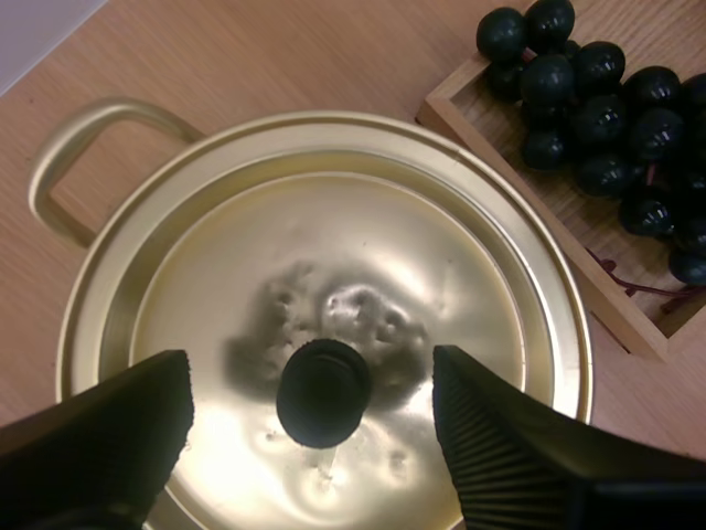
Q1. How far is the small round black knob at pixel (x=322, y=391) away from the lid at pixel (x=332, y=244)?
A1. Somewhere around 48mm.

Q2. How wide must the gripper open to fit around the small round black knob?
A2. About 24mm across.

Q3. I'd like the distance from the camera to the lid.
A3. 140mm or so.

